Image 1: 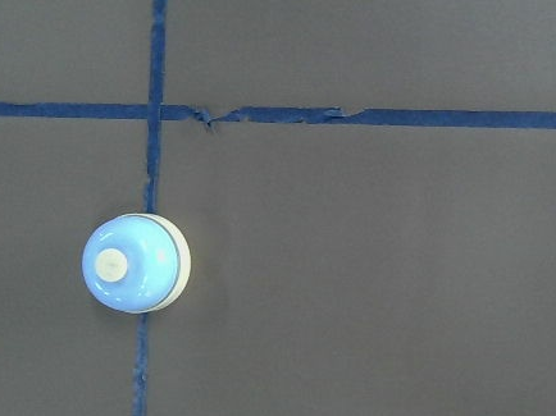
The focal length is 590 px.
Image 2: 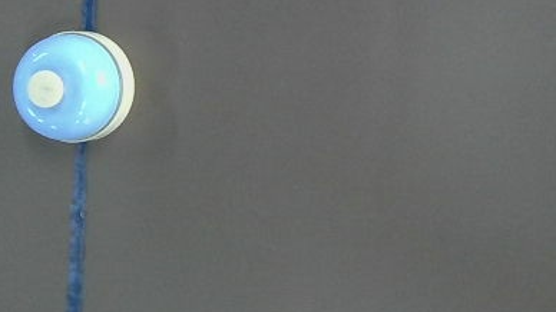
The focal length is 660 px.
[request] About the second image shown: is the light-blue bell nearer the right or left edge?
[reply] left
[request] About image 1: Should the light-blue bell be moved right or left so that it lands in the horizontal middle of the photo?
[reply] right
